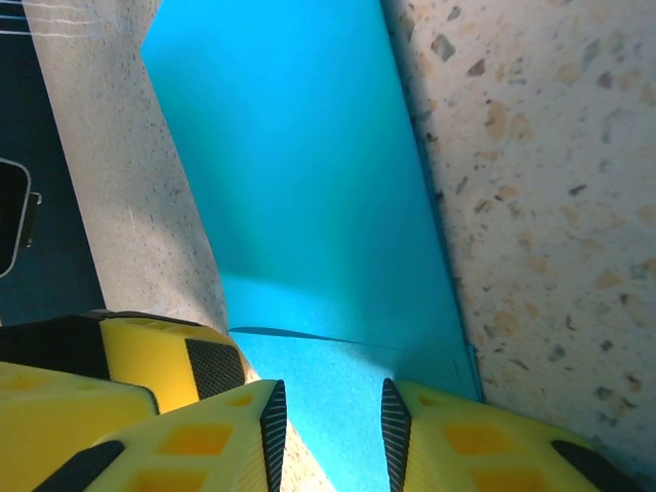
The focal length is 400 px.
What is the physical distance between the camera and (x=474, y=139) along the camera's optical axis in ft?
0.22

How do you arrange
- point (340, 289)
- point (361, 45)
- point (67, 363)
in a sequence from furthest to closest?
point (67, 363) → point (340, 289) → point (361, 45)

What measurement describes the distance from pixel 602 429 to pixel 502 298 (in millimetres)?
24

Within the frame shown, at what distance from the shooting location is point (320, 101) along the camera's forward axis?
9.1cm

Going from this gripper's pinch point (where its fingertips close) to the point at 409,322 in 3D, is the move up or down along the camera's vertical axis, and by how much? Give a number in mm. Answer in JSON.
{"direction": "up", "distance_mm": 19}

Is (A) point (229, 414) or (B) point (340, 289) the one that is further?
(B) point (340, 289)

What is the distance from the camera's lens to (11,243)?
0.15 m

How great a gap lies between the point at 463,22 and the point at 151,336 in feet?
0.46

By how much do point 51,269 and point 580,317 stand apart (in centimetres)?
67.9

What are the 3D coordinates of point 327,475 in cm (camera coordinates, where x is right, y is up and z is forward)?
(-0.1, -7.8, 13.8)

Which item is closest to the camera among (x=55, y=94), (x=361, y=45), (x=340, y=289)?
(x=361, y=45)

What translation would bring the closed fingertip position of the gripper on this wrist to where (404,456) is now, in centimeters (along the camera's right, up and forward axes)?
(1.2, -0.2, -2.2)

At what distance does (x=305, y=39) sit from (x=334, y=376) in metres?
0.09

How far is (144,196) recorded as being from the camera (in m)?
0.25

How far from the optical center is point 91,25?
0.815ft

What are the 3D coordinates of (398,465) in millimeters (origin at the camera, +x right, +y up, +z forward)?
(13, -42, 77)

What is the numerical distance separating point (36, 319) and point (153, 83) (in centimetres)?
56.4

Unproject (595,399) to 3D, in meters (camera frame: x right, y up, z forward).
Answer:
(0.041, -0.023, 0.061)

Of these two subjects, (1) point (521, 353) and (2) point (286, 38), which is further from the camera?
(2) point (286, 38)

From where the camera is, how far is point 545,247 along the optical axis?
6.1cm

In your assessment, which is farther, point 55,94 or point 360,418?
point 55,94

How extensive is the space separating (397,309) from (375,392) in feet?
0.09

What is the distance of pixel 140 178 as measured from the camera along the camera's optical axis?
0.24 meters

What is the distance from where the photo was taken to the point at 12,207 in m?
0.14

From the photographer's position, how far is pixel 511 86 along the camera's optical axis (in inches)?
2.32

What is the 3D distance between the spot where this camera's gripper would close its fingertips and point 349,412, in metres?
0.03

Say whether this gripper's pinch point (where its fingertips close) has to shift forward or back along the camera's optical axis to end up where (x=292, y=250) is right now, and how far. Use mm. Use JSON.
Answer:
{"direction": "forward", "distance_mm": 24}
